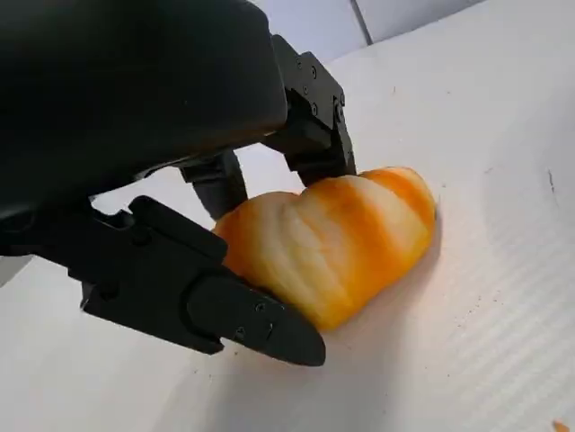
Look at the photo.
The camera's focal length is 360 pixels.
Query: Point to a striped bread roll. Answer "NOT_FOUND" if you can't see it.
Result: column 328, row 244
